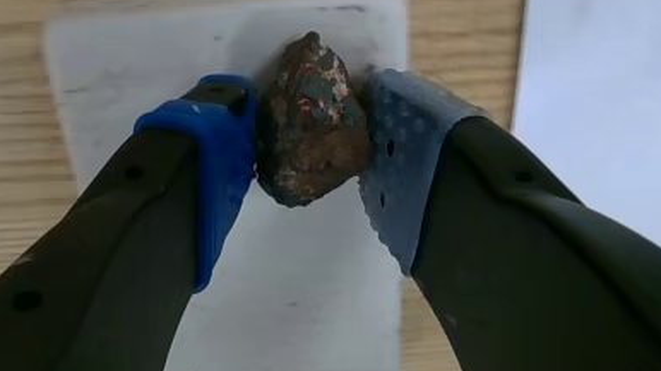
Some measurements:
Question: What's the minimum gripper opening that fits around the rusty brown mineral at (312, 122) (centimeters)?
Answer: 1.9

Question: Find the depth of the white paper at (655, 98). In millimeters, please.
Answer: 131

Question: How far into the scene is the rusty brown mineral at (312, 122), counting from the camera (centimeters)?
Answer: 11.8

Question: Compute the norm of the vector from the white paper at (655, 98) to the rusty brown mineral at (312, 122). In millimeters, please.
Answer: 70

